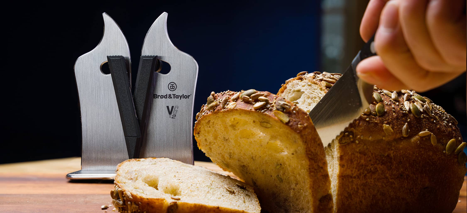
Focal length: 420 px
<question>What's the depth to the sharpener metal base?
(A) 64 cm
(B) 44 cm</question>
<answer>B</answer>
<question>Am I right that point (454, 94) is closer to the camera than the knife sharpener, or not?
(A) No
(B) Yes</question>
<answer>A</answer>
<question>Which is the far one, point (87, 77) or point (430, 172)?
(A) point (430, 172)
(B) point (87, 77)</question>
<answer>B</answer>
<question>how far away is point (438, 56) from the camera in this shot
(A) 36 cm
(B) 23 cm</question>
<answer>B</answer>
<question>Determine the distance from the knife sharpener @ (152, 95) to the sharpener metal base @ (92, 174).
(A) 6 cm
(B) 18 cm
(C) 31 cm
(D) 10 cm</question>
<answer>D</answer>
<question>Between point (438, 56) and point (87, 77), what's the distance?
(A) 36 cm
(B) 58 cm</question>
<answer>A</answer>
